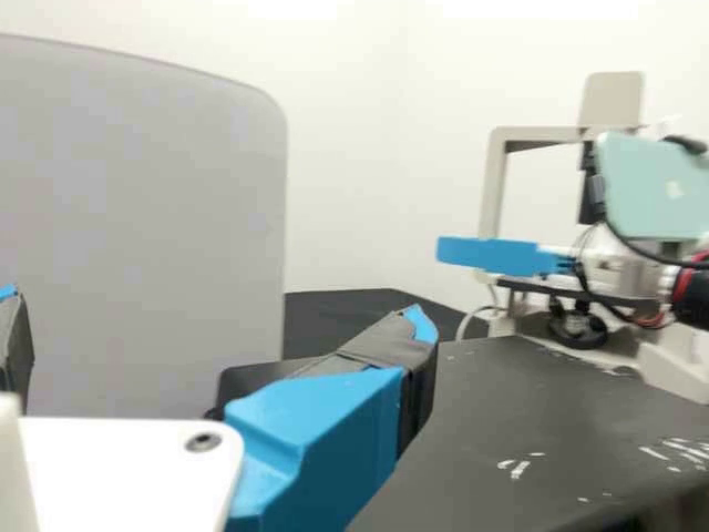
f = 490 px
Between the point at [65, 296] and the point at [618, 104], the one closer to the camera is the point at [65, 296].
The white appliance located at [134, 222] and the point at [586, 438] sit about 35.9 centimetres from each other.
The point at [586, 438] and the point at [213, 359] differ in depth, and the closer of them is the point at [586, 438].
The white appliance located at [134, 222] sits 37.9 centimetres from the camera.
